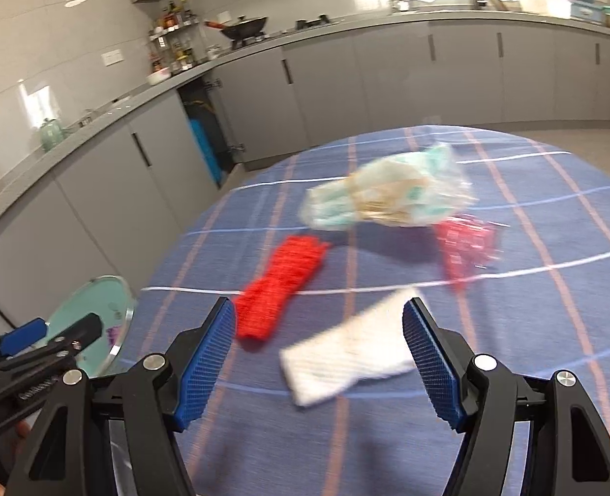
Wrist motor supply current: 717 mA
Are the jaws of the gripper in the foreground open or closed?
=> The gripper is open, with a wide gap between its jaws.
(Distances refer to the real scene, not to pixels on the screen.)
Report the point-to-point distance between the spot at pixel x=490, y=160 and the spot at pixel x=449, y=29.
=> My estimate is 143.1 cm.
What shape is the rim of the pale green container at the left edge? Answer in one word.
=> Round
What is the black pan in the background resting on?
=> The black pan is on a stove on the kitchen counter.
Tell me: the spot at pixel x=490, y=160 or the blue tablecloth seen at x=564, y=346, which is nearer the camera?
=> It looks like the blue tablecloth seen at x=564, y=346 is nearer.
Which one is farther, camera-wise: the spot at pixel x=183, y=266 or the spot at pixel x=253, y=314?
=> That's the spot at pixel x=183, y=266.
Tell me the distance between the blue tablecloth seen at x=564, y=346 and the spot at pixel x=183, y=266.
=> Estimated: 36.6 cm.
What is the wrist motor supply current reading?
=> 717 mA
